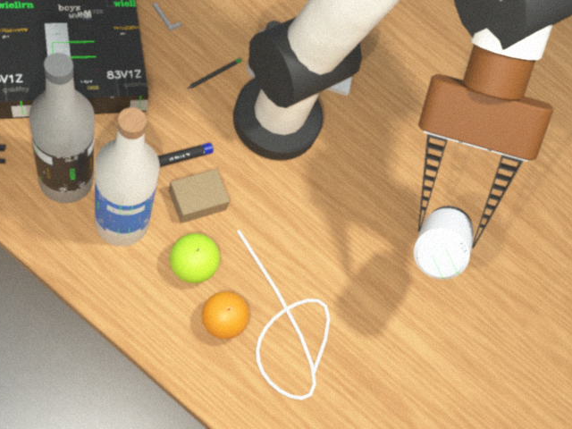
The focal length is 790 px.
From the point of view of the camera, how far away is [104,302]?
1078 millimetres

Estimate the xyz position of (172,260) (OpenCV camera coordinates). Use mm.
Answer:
(-153, 62, 1075)

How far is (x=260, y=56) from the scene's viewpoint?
1056 mm

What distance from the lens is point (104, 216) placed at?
3.384 feet

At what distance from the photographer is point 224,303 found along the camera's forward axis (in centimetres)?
105.4

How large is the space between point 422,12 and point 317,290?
55.7 centimetres

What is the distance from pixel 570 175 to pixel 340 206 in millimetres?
416

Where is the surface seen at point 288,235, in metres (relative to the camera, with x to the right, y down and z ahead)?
(0.003, 0.031, 1.175)

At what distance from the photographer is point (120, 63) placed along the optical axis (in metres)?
1.160

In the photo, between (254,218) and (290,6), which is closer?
(254,218)

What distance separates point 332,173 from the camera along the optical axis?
4.038ft

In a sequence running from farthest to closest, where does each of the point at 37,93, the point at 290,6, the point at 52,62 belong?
the point at 290,6 > the point at 37,93 > the point at 52,62

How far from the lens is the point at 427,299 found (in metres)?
1.187

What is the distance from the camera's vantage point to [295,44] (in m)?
0.997

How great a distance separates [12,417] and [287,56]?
1.028m

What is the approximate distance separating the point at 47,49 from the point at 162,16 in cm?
20.2

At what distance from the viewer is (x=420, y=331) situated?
1166 millimetres

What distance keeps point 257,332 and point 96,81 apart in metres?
0.426

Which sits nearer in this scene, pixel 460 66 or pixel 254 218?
pixel 254 218

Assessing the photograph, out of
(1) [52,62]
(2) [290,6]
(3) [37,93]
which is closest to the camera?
(1) [52,62]

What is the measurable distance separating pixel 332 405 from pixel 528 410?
29.8 centimetres

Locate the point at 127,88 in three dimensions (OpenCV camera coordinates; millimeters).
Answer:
(-229, -181, 1147)

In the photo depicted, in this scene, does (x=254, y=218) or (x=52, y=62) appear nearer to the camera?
(x=52, y=62)
